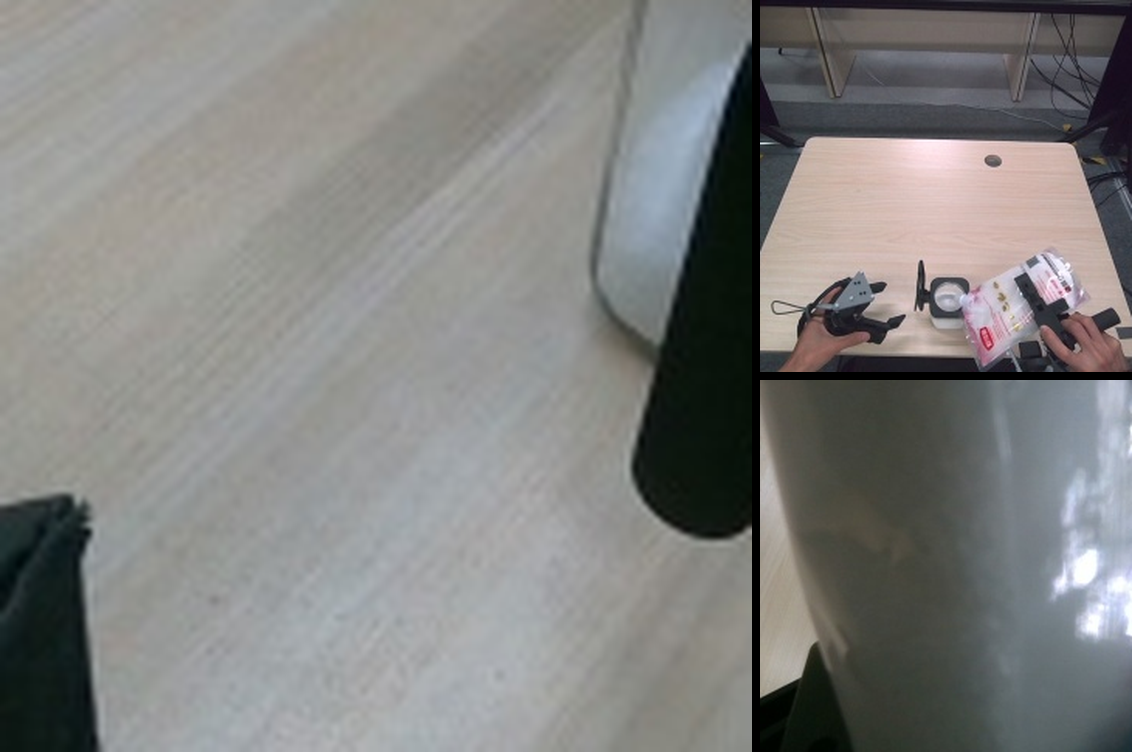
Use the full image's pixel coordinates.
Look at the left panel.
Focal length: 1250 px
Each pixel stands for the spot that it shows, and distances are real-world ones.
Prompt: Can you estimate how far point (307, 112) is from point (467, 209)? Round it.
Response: 4 cm

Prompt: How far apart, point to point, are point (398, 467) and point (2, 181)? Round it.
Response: 9 cm

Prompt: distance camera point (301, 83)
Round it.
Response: 23 cm

